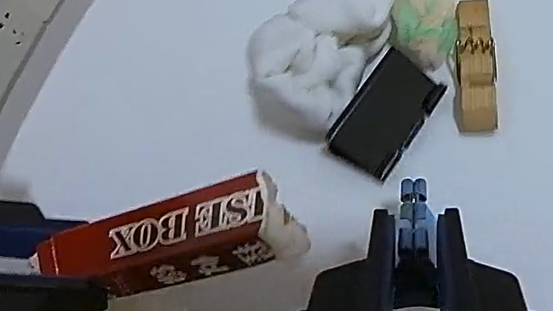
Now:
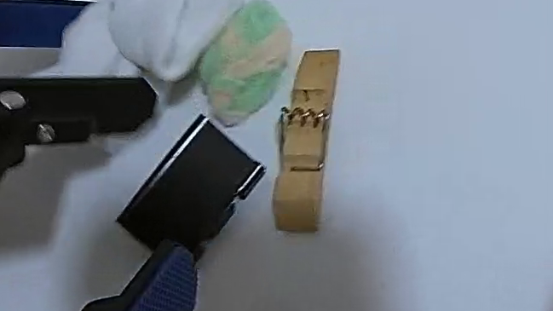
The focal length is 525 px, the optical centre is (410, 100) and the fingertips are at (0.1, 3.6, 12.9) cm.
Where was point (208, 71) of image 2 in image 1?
[406, 21]
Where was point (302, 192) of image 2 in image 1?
[482, 101]
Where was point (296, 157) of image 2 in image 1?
[473, 75]
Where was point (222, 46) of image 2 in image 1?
[412, 2]
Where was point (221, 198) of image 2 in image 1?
[416, 111]
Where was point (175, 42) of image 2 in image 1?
[373, 1]
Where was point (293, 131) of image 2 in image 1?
[466, 57]
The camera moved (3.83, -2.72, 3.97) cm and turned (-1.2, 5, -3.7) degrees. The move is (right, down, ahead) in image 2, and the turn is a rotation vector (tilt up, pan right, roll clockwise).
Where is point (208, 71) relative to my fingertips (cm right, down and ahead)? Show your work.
Match in image 1: (406, 21)
Lens distortion: small
With the camera's turn undone = (406, 21) rotated by (1.2, -5, 3.7) degrees = (365, 8)
Disparity in x = 365 - 208 = 157 px
Pixels from centre = 365 - 410 = -45 px
Depth = (focal length * move right - pixels from centre * move ahead) / disparity = (525 * 3.83 - (-45) * 3.97) / 157 = (2010.75 - (-178.65)) / 157 = 2189.4 / 157 = 13.9 cm
Right of the camera ≈ -5.7 cm
Down from the camera ≈ -0.8 cm
Offset = (right, down, depth) - fingertips = (-5.7, -0.8, 13.9) - (0.1, 3.6, 12.9) = (-5.8, -4.4, 1.0) cm
Between the fingers? no
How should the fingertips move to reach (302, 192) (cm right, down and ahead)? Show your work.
Match in image 1: (482, 101)
Lens distortion: small
With the camera's turn undone = (482, 101) rotated by (1.2, -5, 3.7) degrees = (436, 93)
Disparity in x = 436 - 302 = 134 px
Pixels from centre = 436 - 410 = 26 px
Depth = (focal length * move right - pixels from centre * move ahead) / disparity = (525 * 3.83 - 26 * 3.97) / 134 = (2010.75 - 103.22) / 134 = 1907.53 / 134 = 14.2 cm
Right of the camera = (x - centre x) * depth / focal length = (302 - 410) * 14.2 / 525 = -2.9 cm
Down from the camera = (y - centre y) * depth / focal length = (192 - 100) * 14.2 / 525 = 2.5 cm
Offset = (right, down, depth) - fingertips = (-2.9, 2.5, 14.2) - (0.1, 3.6, 12.9) = (-3.0, -1.1, 1.3) cm
Between the fingers? no
